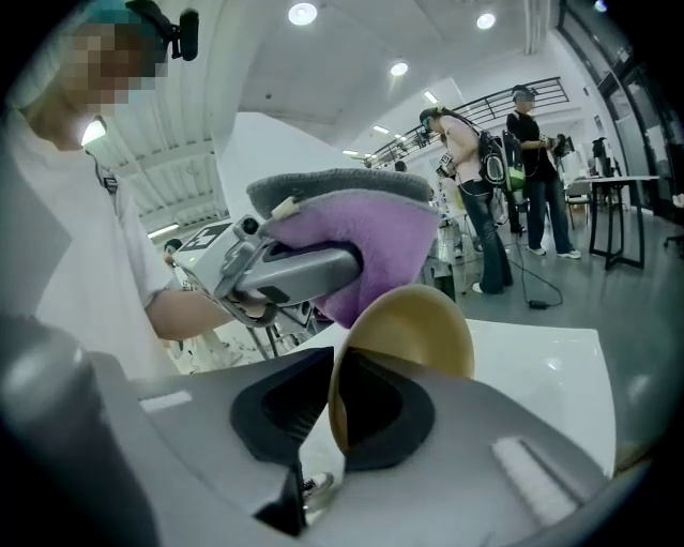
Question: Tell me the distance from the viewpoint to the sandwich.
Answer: This image doesn't seem to have a sandwich in it.

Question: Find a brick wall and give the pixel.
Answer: I don't see the brick wall anywhere in the frame.

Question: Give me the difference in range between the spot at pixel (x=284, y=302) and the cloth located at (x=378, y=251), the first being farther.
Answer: Approximately 0.027 meters

